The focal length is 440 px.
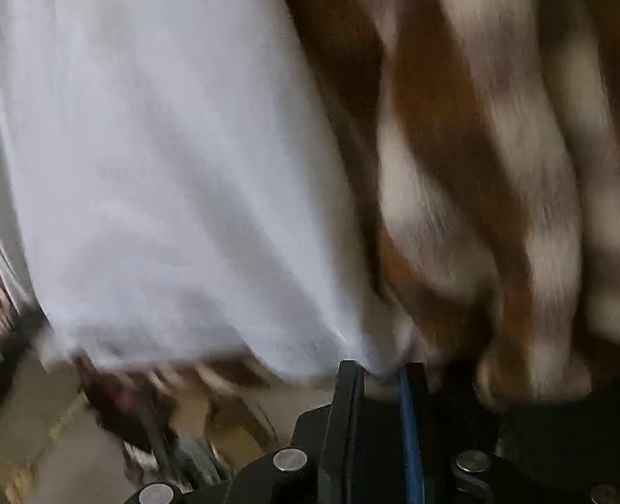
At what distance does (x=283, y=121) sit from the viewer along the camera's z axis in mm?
111

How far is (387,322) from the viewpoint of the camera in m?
0.126

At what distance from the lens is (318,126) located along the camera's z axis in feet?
0.367

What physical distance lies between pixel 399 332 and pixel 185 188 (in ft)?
0.269

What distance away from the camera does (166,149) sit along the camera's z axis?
0.135 meters

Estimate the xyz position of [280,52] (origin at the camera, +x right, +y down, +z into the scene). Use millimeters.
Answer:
(-9, -51, 103)

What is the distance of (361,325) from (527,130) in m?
0.071

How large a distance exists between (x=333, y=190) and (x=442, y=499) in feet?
0.266

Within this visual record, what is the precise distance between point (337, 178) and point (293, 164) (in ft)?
0.042

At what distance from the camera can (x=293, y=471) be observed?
76 mm

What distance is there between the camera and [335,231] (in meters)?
0.119

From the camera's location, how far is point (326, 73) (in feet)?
0.361

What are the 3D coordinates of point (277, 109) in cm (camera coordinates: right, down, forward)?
(-0.9, -3.7, 10.9)

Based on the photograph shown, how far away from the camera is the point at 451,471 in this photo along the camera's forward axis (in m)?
0.074

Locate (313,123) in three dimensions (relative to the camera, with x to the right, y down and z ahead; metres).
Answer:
(0.000, -0.034, 0.111)

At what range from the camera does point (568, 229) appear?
0.089 m
